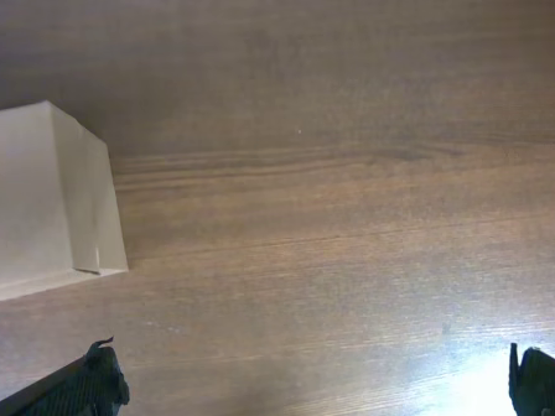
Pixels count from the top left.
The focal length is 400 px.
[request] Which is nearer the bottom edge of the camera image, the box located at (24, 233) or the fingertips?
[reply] The fingertips are nearer the bottom of the camera image than the box located at (24, 233).
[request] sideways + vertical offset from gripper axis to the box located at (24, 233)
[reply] Move 21.8 cm to the left and 5.8 cm down.
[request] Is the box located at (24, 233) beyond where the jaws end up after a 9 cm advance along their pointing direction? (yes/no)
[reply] yes
